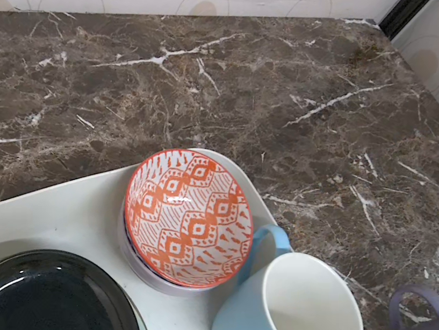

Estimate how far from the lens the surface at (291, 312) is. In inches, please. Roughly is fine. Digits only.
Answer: 14
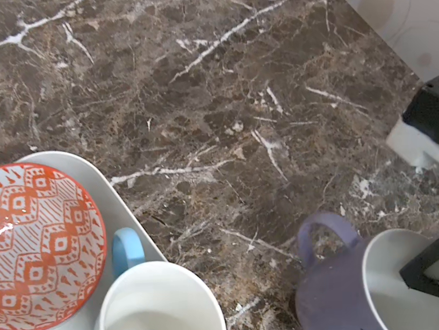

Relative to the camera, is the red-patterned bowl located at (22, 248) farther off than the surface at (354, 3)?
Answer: no
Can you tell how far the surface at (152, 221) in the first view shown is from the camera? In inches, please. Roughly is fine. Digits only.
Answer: 13
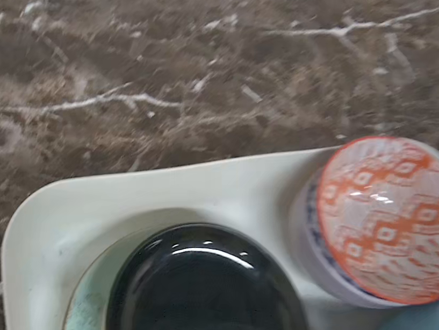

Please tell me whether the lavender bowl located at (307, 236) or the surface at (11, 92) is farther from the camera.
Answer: surface at (11, 92)
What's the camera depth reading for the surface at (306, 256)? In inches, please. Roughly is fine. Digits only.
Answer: 12
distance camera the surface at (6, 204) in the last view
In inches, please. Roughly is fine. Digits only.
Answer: 11
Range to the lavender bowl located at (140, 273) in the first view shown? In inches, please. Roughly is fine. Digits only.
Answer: 12
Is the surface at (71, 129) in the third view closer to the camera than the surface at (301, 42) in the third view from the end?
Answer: yes
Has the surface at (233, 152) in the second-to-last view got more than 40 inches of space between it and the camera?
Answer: no
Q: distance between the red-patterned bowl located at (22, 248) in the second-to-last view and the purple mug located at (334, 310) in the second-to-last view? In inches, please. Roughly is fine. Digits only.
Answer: 10
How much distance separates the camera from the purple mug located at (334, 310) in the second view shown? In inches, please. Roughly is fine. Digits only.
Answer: 12
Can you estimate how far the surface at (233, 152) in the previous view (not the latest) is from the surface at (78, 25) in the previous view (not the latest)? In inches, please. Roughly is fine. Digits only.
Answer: 10
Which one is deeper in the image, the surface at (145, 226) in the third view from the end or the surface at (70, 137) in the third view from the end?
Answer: surface at (70, 137) in the third view from the end
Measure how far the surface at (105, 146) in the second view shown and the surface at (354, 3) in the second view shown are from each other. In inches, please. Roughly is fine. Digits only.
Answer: 21
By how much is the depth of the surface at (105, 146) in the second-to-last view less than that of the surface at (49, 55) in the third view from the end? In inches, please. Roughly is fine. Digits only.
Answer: 3
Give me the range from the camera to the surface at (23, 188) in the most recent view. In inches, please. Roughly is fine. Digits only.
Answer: 12
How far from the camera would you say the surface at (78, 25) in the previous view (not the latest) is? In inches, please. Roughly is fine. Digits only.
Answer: 18
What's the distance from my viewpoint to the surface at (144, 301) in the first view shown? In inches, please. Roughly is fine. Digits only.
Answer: 13
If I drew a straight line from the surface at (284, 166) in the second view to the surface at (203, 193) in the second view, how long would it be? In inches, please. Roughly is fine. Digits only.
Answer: 4
